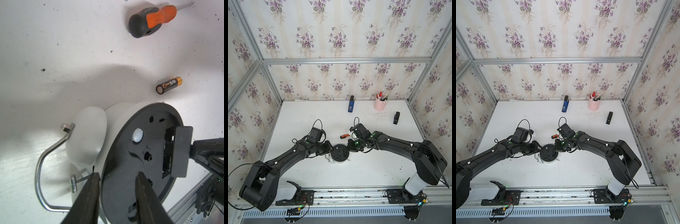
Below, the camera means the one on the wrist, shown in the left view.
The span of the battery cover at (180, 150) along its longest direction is 5 centimeters.
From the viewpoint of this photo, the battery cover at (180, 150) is 14 centimeters away.
